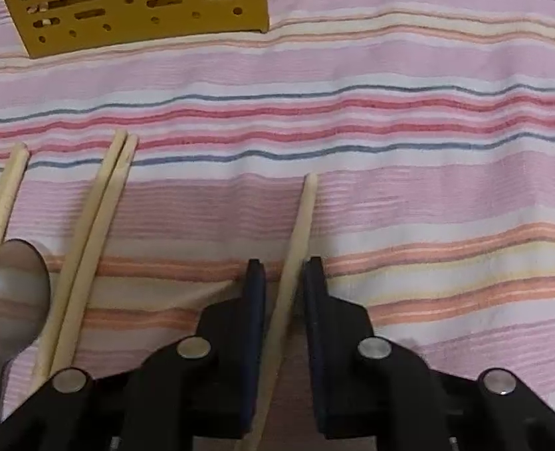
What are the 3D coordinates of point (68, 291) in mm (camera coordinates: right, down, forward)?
(-70, 24, 124)

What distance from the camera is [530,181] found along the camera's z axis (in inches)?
5.27

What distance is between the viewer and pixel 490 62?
16.9cm

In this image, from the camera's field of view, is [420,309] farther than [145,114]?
No

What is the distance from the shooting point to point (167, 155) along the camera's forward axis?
0.152 metres

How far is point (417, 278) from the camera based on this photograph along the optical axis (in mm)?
122

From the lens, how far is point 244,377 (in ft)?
0.252

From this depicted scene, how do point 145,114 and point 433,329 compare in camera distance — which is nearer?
point 433,329

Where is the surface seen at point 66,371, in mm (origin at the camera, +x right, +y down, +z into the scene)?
(-42, 31, 71)

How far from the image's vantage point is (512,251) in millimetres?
122

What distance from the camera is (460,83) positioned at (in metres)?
0.162

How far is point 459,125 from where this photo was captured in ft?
0.493

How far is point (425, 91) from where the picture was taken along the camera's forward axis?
161 mm

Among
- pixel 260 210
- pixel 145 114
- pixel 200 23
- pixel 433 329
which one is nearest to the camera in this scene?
pixel 433 329

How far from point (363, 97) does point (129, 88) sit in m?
0.106

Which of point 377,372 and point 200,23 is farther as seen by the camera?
point 200,23

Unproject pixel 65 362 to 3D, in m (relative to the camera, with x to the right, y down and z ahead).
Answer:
(-0.066, 0.045, 0.111)

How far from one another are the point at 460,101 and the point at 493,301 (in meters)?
0.088

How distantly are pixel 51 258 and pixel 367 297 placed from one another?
0.109 m

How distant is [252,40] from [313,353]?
15.8cm

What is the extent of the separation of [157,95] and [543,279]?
169 mm

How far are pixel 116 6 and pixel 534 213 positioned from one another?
215 mm

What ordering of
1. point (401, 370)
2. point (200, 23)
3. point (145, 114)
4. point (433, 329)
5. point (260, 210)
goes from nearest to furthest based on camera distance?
point (401, 370) → point (433, 329) → point (260, 210) → point (145, 114) → point (200, 23)
